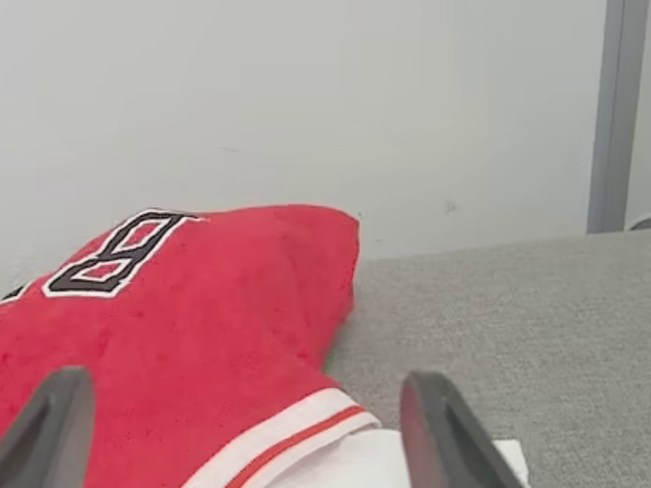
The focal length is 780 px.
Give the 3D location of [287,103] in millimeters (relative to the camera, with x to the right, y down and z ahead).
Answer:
(-27, -94, 535)

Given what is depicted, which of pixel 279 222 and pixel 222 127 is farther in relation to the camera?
pixel 222 127

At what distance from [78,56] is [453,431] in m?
0.468

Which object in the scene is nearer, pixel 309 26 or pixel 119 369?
pixel 119 369

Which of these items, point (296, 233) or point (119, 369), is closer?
point (119, 369)

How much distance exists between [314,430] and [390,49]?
0.342 metres

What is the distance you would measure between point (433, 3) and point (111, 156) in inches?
9.31

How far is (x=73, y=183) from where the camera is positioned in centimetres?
54.2

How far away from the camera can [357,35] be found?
52.1cm

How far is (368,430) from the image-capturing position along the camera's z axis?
0.841 ft

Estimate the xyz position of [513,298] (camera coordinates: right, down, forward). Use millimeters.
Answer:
(83, 25, 365)

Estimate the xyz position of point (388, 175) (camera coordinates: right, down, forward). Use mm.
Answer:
(43, -48, 566)

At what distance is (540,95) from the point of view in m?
0.555

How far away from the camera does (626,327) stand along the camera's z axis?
1.104 ft

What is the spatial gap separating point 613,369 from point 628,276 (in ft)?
0.269

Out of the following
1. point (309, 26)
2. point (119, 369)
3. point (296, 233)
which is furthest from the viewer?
point (309, 26)

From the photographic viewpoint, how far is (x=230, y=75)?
521 mm

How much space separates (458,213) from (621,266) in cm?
20.7

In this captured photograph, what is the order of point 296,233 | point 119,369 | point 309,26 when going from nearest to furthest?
point 119,369, point 296,233, point 309,26

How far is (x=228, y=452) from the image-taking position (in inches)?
9.01

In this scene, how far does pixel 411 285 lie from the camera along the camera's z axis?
38.3cm

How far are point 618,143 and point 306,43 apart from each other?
0.853 feet

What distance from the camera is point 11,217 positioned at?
1.795ft
